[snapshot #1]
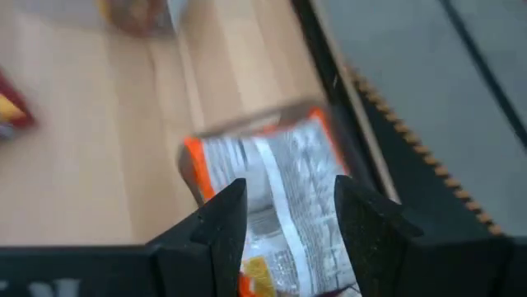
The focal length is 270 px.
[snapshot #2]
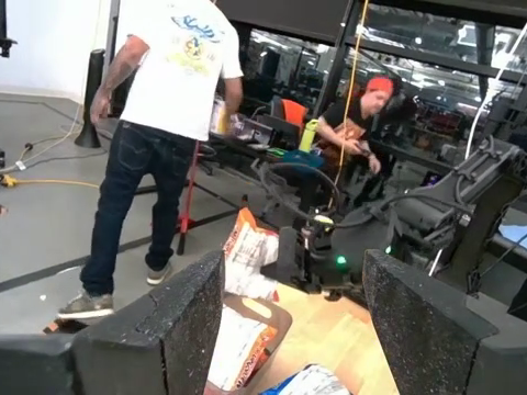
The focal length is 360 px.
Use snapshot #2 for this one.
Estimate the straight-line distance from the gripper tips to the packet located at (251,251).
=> 40.8 centimeters
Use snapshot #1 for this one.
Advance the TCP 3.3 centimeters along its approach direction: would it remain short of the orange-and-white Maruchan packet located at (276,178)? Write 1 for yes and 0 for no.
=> 1
